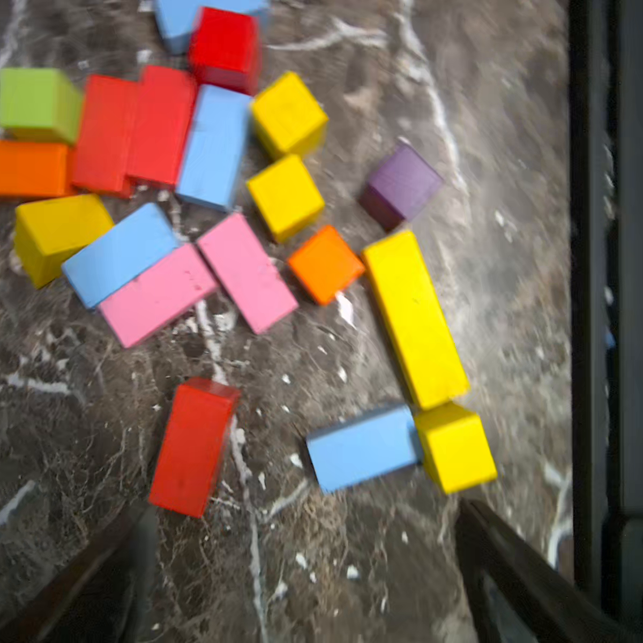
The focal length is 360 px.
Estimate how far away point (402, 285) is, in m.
0.198
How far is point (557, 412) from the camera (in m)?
0.212
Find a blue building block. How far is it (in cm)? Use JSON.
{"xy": [139, 239], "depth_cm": 19.9}
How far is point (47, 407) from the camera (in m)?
0.213
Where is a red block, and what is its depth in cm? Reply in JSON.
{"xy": [203, 400], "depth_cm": 18.4}
